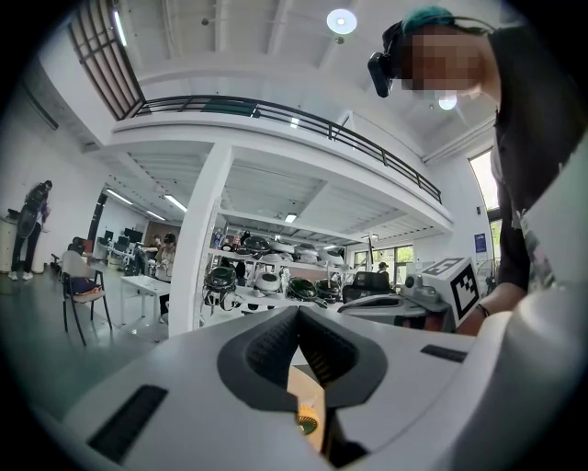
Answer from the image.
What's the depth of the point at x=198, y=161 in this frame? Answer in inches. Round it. 76 inches
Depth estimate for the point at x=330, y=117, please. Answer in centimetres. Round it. 326 centimetres
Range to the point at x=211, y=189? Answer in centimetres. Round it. 123 centimetres
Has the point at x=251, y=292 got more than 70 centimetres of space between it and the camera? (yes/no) yes
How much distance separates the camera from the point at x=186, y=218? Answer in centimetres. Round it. 112 centimetres
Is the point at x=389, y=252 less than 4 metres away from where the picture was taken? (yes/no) no
